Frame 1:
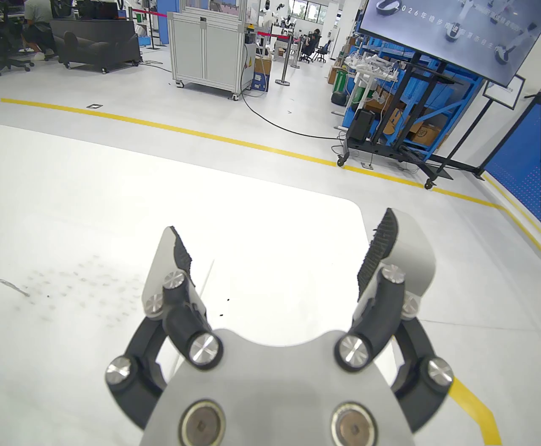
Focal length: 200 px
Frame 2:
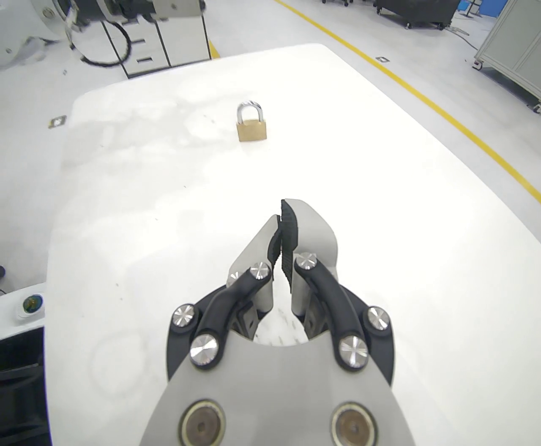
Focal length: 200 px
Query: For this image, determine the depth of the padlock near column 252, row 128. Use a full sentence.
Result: The distance between the camera and the padlock near column 252, row 128 comes out to 0.31 m.
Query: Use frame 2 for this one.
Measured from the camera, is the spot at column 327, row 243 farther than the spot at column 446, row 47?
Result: no
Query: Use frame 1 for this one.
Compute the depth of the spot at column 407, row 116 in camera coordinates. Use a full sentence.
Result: The distance from the camera to the spot at column 407, row 116 is 2.24 m.
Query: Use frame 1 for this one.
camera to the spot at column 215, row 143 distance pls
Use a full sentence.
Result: The distance between the lens and the spot at column 215, row 143 is 1.87 m.
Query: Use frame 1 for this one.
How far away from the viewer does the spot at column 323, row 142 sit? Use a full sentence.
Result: Measured from the camera, the spot at column 323, row 142 is 2.29 m away.
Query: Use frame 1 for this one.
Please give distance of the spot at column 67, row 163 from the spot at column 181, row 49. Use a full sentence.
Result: The Euclidean distance from the spot at column 67, row 163 to the spot at column 181, row 49 measures 2.98 m.
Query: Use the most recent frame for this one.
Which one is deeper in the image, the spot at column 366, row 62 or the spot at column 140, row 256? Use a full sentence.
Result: Seen from the camera, of the spot at column 140, row 256 and the spot at column 366, row 62 the further one is the spot at column 366, row 62.
